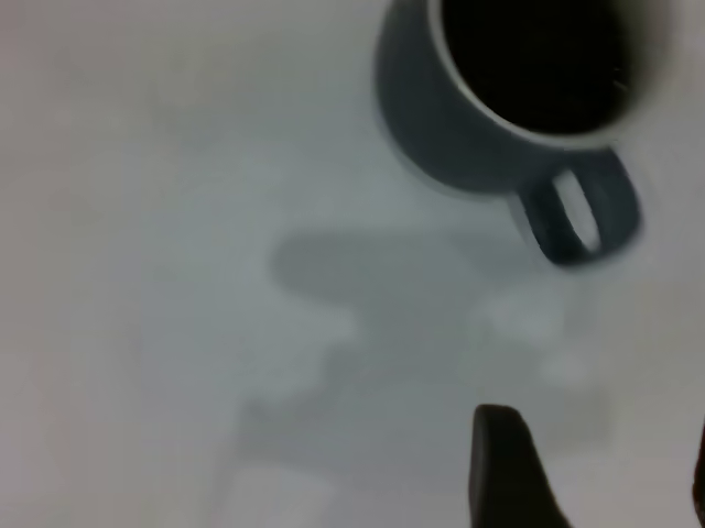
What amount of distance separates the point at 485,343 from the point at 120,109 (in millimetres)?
194

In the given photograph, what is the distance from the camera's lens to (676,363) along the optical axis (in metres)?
0.32

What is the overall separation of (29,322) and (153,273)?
0.06m

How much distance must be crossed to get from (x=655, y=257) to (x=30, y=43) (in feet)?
0.98

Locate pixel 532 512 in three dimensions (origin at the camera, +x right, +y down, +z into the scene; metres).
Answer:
(0.024, 0.031, 0.086)

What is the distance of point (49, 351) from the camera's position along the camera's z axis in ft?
0.95

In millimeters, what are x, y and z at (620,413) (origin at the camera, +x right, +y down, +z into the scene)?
(129, 68, 319)

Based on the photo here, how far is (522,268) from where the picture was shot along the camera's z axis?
31.5 centimetres

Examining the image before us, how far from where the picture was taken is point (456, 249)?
31.1 centimetres

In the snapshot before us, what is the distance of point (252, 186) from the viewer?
0.30m

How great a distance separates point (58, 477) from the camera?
288 millimetres

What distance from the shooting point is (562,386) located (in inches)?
12.43

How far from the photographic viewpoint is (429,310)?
1.013 feet

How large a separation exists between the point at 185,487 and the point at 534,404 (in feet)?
0.53

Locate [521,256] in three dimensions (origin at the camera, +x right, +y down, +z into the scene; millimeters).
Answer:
(82, -6, 315)

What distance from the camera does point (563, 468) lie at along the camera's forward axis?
31.5 centimetres

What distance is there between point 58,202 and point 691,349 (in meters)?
0.30

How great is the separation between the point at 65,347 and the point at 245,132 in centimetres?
12.1
